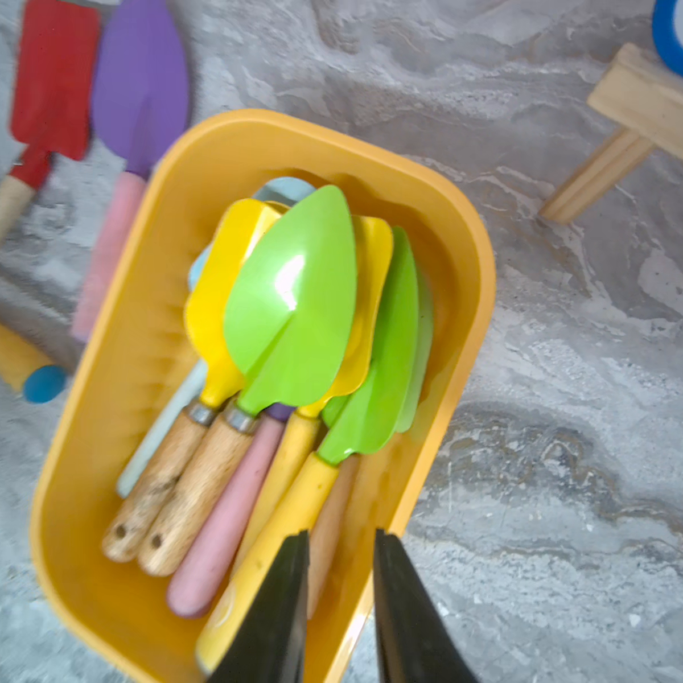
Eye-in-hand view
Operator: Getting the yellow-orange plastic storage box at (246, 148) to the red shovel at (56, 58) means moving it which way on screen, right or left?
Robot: left
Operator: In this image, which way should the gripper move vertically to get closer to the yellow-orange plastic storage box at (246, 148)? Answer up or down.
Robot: up
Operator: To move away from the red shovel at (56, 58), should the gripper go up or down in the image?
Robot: down
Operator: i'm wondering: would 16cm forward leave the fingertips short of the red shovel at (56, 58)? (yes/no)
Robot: yes
